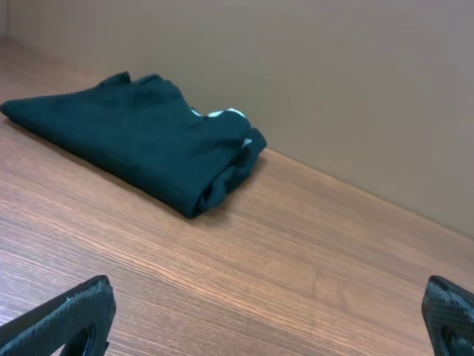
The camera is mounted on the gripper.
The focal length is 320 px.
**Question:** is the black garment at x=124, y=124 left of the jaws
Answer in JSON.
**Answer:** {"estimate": true}

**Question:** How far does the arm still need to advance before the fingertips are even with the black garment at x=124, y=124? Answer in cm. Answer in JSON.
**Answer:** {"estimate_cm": 33.6}

